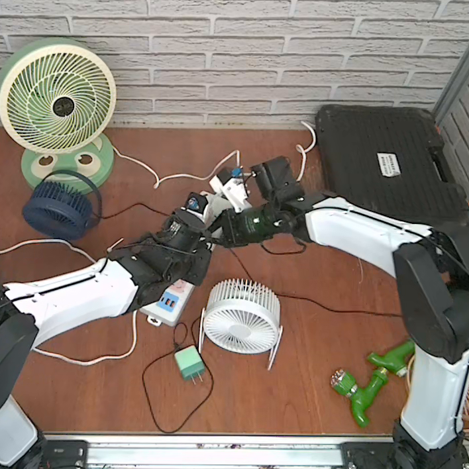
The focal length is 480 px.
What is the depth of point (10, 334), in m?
0.45
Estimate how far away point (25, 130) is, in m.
0.92
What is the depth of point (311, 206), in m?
0.71
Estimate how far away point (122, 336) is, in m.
0.89
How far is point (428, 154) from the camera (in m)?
1.08
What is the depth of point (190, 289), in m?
0.92
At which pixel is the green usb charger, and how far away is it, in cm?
(189, 356), 85.0 cm
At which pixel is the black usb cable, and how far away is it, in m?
(174, 352), 0.849 m
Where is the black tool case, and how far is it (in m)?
(394, 156), 1.077 m
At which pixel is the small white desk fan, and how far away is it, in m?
(242, 315), 0.787 m
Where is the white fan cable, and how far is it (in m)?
(0, 246), 1.010 m
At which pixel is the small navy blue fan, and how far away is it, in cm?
(52, 210), 92.2 cm
